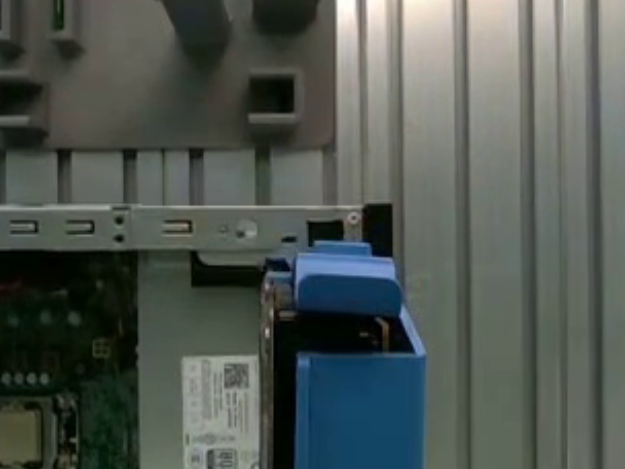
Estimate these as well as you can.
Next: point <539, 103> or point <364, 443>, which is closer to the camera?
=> Point <364, 443>.
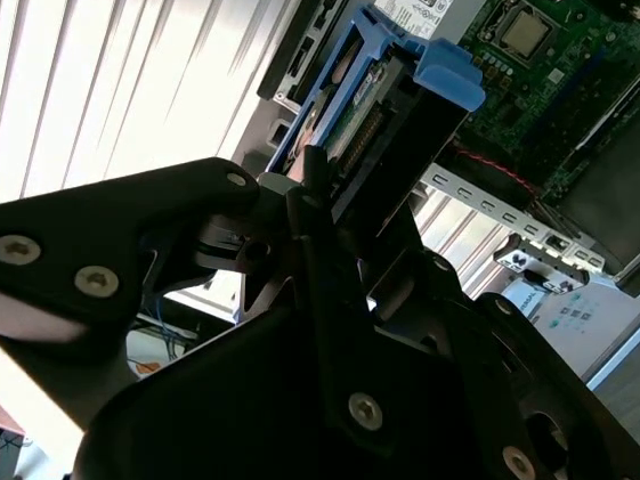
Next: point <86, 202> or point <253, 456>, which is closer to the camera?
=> Point <253, 456>.
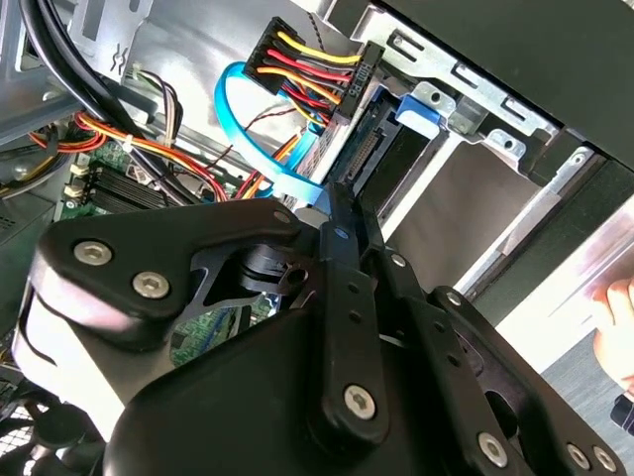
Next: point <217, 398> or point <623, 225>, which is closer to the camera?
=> Point <217, 398>.
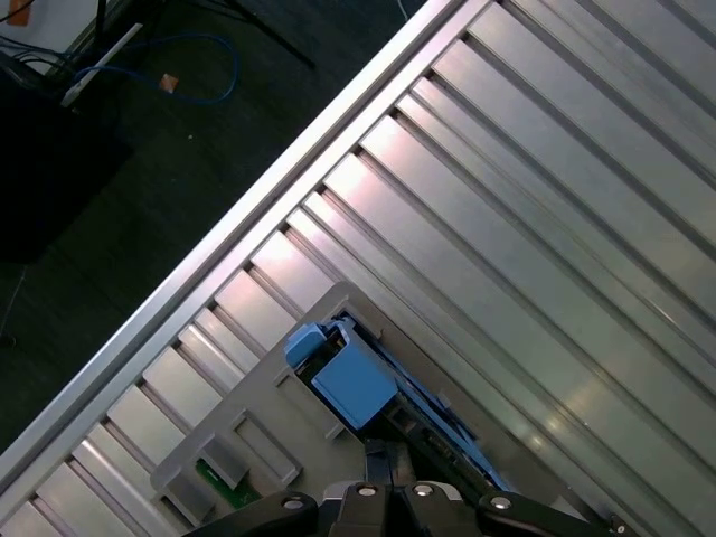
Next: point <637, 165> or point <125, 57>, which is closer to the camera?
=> Point <637, 165>.
